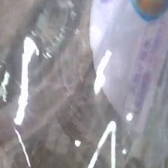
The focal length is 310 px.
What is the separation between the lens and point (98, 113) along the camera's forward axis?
3.86 inches

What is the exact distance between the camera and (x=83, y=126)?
0.321 feet

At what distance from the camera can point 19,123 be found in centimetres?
9.7

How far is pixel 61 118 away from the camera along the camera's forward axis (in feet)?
0.320

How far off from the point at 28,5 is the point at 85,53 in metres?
0.024

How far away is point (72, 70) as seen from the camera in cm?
9.8

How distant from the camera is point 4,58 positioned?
0.099 m

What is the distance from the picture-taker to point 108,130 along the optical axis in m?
0.098

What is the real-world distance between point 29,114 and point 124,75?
0.032 m

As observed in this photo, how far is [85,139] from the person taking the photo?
9.8 cm

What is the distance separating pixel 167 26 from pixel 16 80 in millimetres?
48

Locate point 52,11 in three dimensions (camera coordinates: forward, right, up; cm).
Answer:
(9.9, -1.0, 2.3)

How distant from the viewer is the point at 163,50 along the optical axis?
0.322 feet

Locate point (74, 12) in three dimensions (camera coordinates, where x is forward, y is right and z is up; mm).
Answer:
(99, -3, 22)

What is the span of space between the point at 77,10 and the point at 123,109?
0.034 metres

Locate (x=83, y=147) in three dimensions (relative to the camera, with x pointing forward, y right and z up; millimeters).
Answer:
(97, 0, -20)

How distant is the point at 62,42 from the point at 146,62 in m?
0.026

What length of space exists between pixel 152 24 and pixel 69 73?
28 mm
